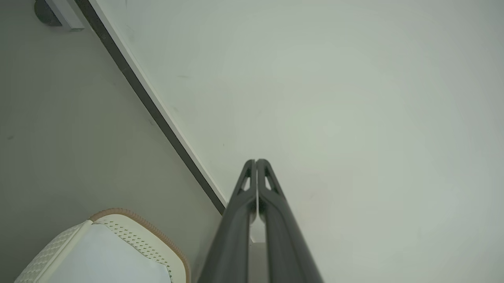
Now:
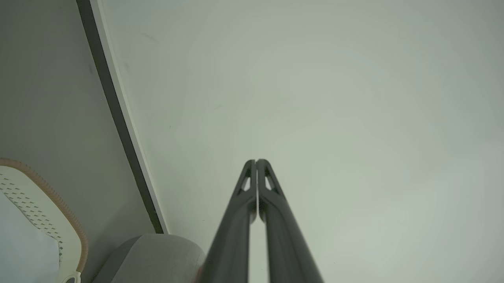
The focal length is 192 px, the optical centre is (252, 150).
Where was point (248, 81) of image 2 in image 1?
[278, 77]
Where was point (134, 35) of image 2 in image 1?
[171, 80]
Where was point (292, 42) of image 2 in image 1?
[308, 20]
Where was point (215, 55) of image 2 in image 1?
[240, 67]
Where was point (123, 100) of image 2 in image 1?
[181, 137]
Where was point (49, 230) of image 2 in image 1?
[157, 258]
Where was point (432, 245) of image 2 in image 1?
out of view
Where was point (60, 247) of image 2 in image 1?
[169, 270]
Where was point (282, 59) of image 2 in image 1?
[304, 41]
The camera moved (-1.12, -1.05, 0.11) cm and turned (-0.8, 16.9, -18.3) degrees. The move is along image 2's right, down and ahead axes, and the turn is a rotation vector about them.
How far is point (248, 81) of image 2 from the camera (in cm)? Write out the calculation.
In image 1: (278, 77)
Lens distortion: small
Without the rotation = (278, 77) rotated by (0.8, -16.9, 18.3) degrees = (244, 78)
Shift in x = 244 − 248 = -4 px, too small to triangulate
Depth ≈ 59.6 cm
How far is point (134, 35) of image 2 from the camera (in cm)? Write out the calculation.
In image 1: (171, 80)
Lens distortion: small
Without the rotation = (171, 80) rotated by (0.8, -16.9, 18.3) degrees = (127, 29)
Shift in x = 127 − 134 = -7 px, too small to triangulate
Depth ≈ 54.1 cm
